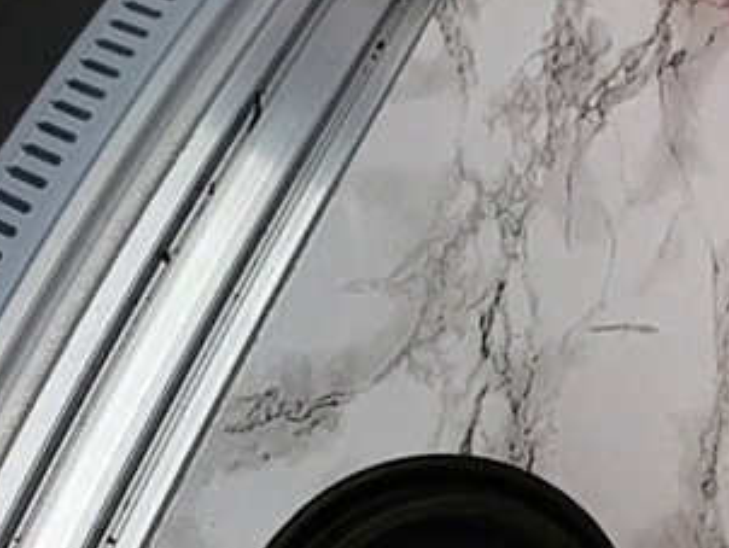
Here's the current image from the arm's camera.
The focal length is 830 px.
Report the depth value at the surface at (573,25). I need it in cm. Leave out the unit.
35

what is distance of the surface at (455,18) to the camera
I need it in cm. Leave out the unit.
35

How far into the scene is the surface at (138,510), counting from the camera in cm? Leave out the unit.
27

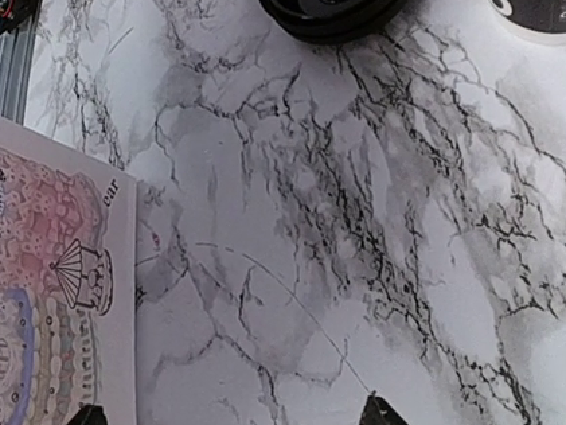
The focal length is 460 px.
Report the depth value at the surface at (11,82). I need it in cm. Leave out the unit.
40

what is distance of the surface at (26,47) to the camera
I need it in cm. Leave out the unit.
41

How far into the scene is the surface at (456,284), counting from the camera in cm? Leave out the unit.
19

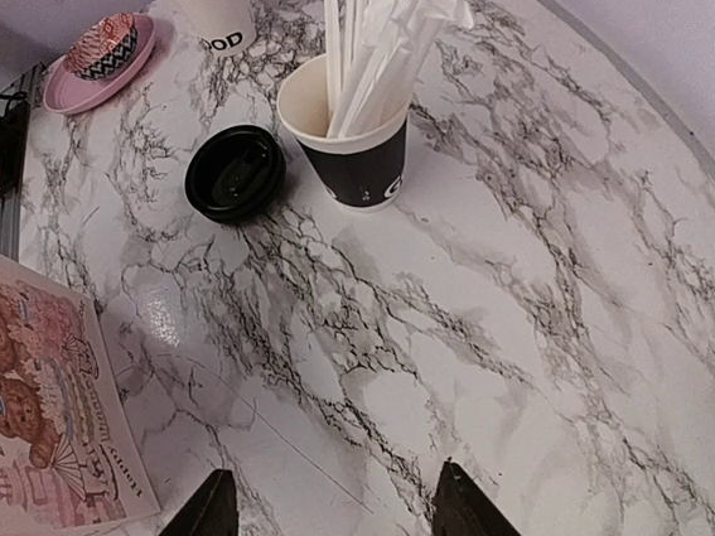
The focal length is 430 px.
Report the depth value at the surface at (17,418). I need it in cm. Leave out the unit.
19

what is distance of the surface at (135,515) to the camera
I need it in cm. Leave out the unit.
25

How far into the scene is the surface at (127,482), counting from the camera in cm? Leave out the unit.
27

